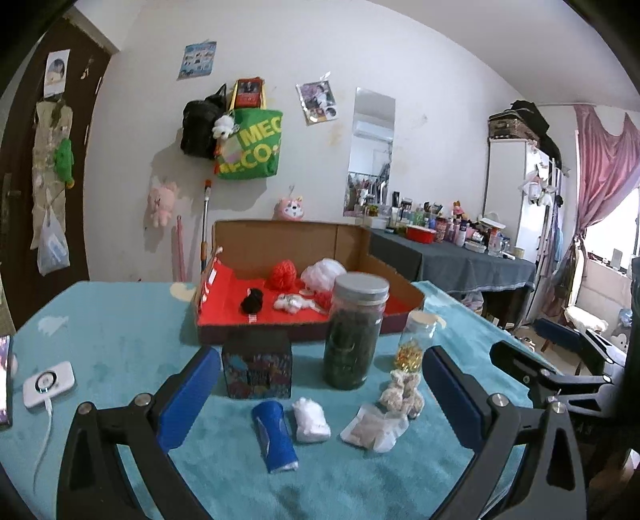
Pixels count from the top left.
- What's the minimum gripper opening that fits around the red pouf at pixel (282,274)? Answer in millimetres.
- 51 mm.
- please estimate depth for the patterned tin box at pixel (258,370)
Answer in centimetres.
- 21.9 cm.
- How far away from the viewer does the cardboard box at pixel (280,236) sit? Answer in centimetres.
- 53.8 cm.
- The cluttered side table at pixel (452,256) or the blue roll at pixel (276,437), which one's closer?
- The blue roll.
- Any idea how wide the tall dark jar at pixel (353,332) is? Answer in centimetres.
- 5.4 cm.
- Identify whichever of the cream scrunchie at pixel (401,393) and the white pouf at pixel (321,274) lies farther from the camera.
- The white pouf.
